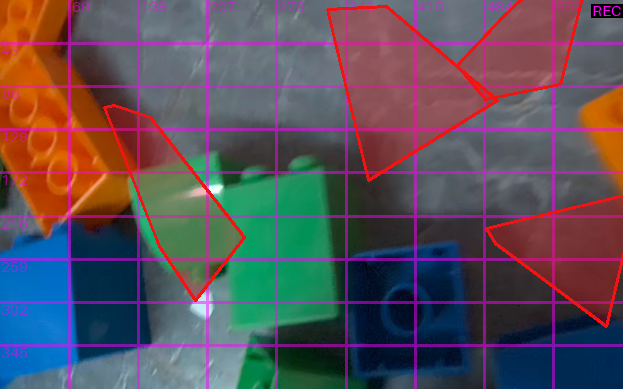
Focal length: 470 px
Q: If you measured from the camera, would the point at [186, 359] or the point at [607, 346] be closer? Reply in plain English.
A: Looks like the point at [607, 346].
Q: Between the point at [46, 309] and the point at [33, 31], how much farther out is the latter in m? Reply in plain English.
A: Something like 0.047 m.
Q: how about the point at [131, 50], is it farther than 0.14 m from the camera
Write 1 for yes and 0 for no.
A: 1
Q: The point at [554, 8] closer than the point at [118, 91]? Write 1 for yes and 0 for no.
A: 1
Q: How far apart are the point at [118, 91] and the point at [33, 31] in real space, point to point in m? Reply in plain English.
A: 0.039 m or so.
